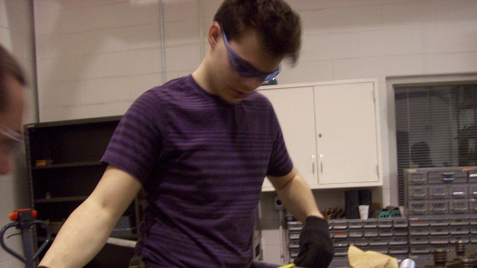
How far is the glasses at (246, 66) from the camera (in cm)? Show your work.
Opposite edges: (222, 32), (279, 71)
True size ≈ 17.2 cm
Size in pixels = √((279 − 222)² + (71 − 32)²) = 69 px
Focal length ≈ 550 px
Distance from the camera = focal length × true size ÷ size in pixels = 550 × 17.2 ÷ 69 = 137.1 cm
